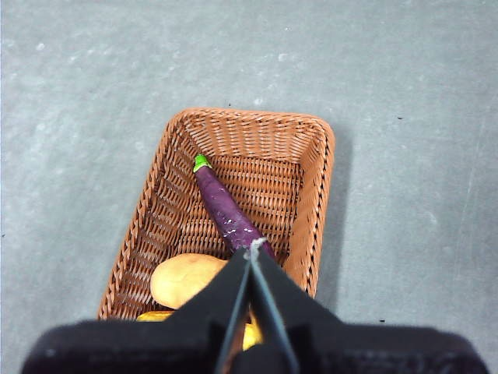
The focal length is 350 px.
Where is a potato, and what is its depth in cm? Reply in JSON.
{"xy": [187, 279], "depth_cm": 31.4}
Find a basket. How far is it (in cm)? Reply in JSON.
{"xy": [318, 195], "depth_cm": 35.0}
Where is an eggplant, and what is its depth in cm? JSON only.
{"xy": [224, 209], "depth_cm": 36.4}
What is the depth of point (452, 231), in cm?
37.3
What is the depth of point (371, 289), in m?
0.360
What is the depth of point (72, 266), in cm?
41.4
